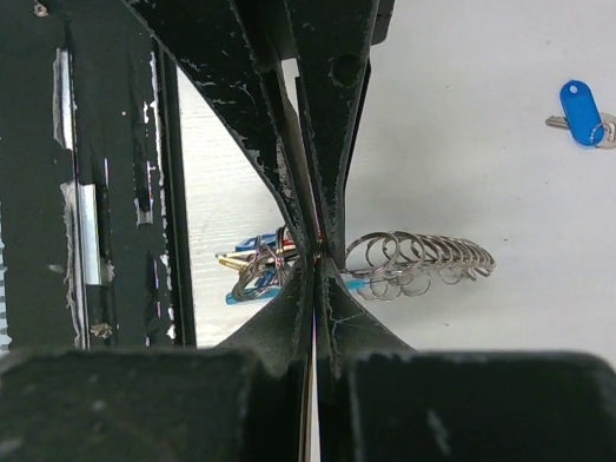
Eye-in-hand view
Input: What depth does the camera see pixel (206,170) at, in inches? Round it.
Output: Approx. 13 in.
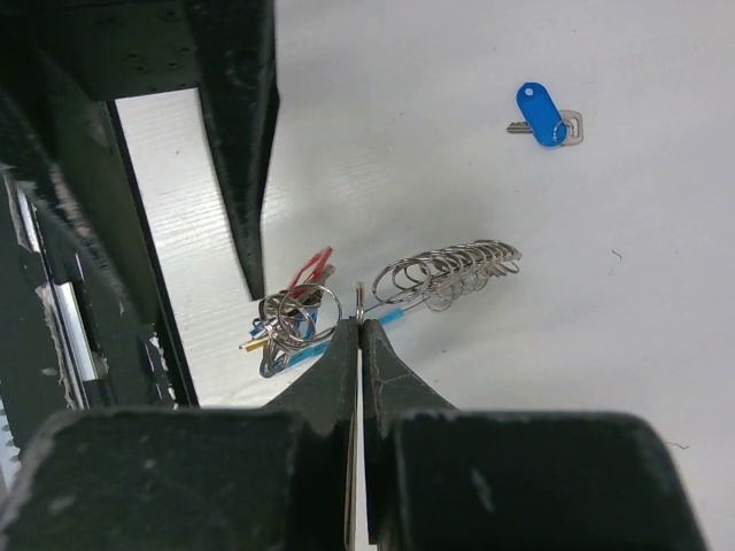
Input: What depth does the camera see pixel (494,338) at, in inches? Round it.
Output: Approx. 12 in.
